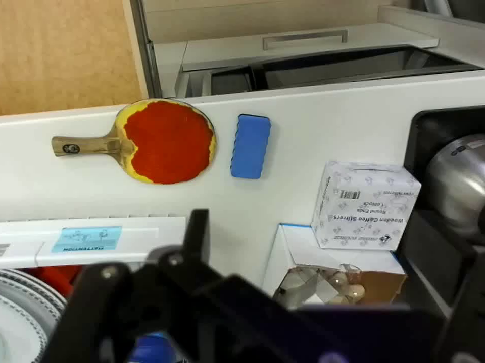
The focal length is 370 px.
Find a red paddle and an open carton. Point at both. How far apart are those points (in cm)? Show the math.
Red paddle: pixel (167, 143), depth ≈ 59.9 cm
Open carton: pixel (286, 262), depth ≈ 65.3 cm
Offset in the image plane ≈ 28.5 cm
Depth offset = 65.3 − 59.9 = 5.4 cm
Total distance = √(offset in the image plane² + depth offset²) = √(28.5² + 5.4²) = 29.0 cm
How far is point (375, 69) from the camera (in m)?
0.866
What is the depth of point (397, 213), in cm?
64.7
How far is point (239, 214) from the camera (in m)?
0.699
